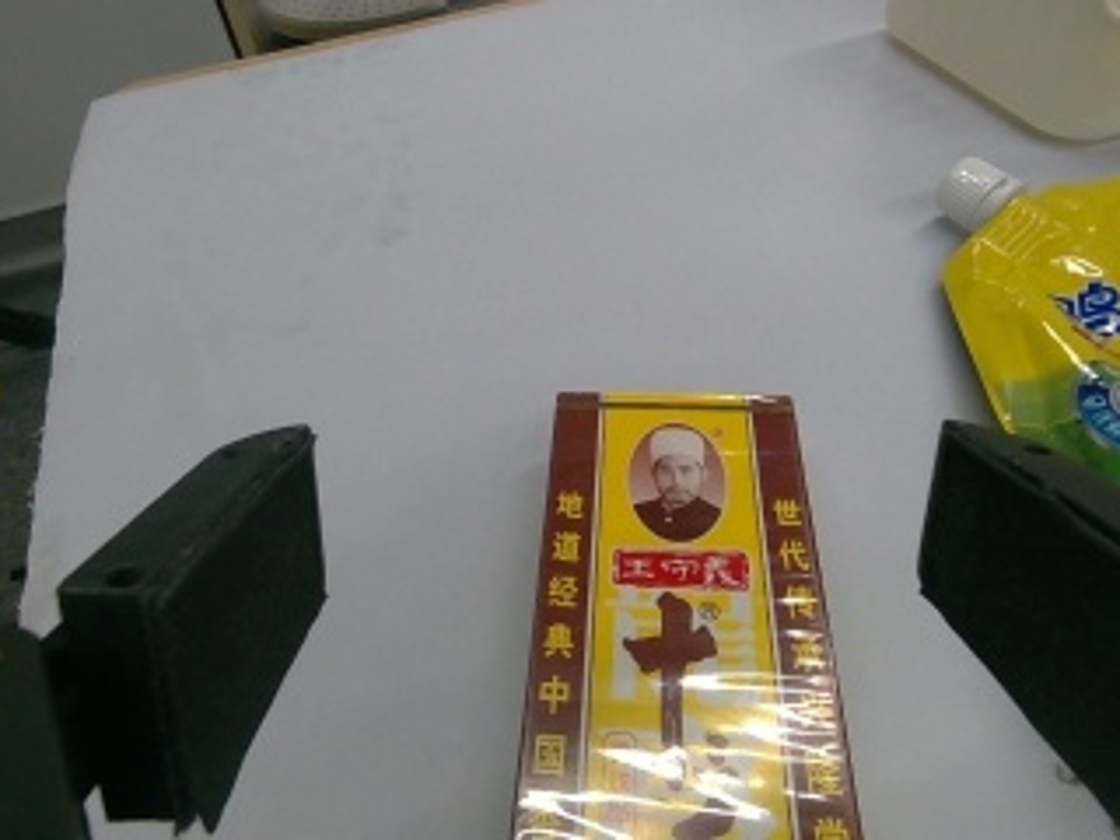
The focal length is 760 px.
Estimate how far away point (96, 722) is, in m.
0.065
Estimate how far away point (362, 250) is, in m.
0.277
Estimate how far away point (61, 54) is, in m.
1.146
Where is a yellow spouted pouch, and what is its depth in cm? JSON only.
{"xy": [1111, 274], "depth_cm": 22.4}
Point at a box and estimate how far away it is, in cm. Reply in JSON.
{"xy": [684, 733], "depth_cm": 13.5}
